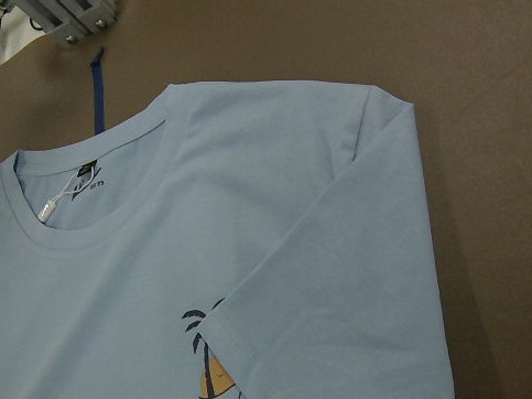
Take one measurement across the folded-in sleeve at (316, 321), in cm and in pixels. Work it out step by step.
Physical span: about 14.4 cm
Opposite edges: (204, 337), (438, 304)
Span in the image = sqrt((438 - 204)^2 + (337 - 304)^2) = 236 px
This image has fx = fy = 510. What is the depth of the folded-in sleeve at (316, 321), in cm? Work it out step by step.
Depth = focal length * physical span / span in the image = 510 * 14.4 / 236 = 31.1 cm
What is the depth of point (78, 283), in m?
0.388
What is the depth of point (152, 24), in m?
0.432
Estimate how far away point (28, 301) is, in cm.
40.6
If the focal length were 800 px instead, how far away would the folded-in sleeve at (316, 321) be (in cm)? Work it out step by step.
Depth = focal length * physical span / span in the image = 800 * 14.4 / 236 = 48.8 cm
